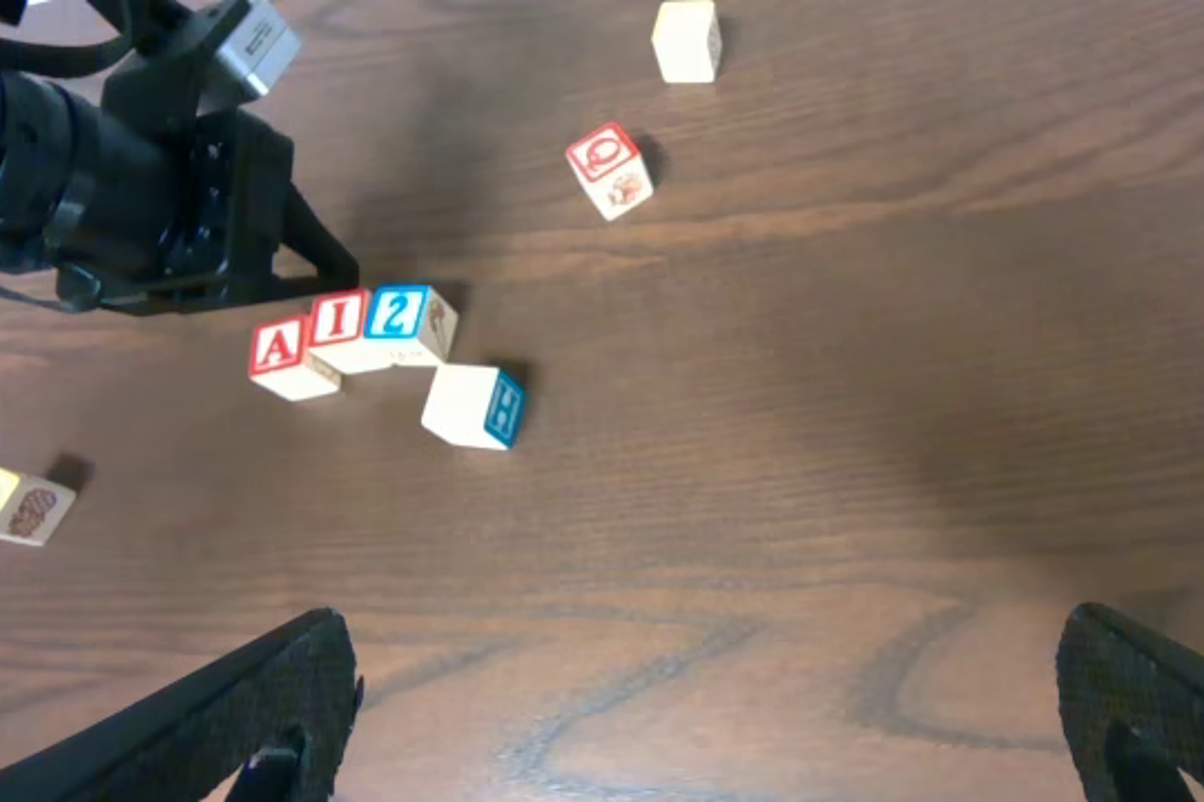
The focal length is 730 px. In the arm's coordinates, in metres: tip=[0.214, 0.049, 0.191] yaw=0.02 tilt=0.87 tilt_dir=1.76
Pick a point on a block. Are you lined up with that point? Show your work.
Block: at (471, 415)
Where the gripper would land if lowered vertically: (803, 704)
Gap right in the image ≈ -0.135 m
Gap up in the image ≈ 0.116 m
Image right, in the arm's axes = (cos(yaw), sin(yaw)) = (cos(0.02), sin(0.02)) = (1.000, 0.020)
Image up, in the arm's axes = (-sin(yaw), cos(yaw)) = (-0.020, 1.000)
Move = gap right · image right + gap up · image up = -0.135 · (1.000, 0.020) + 0.116 · (-0.020, 1.000) = (-0.137, 0.113) m
Goal = tip + move = (0.214, 0.049) + (-0.137, 0.113) = (0.077, 0.162) m
Length of the move = √((-0.137)² + 0.113²) = 0.178 m
Lined up (within 0.02 m)? 0.178 ≥ 0.02, so no
